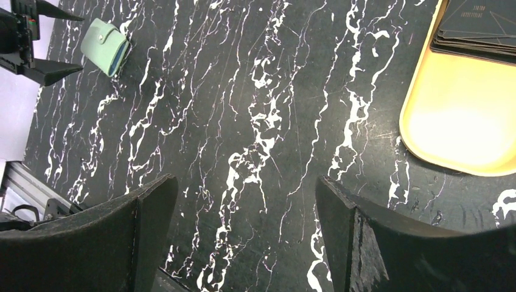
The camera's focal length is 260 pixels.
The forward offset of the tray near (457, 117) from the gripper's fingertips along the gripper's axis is 99 millimeters.
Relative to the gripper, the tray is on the right.
